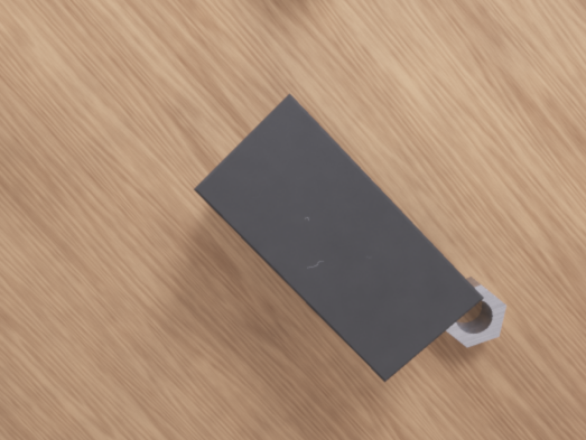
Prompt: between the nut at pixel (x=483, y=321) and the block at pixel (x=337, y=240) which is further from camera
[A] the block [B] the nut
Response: B

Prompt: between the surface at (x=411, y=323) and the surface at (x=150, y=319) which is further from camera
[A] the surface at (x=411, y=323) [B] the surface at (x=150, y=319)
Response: B

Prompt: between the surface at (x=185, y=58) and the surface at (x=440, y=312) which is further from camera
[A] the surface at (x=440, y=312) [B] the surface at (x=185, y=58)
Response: B

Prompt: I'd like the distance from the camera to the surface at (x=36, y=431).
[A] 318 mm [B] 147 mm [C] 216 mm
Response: A

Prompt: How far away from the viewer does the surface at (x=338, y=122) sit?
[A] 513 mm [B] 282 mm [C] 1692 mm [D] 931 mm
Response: B

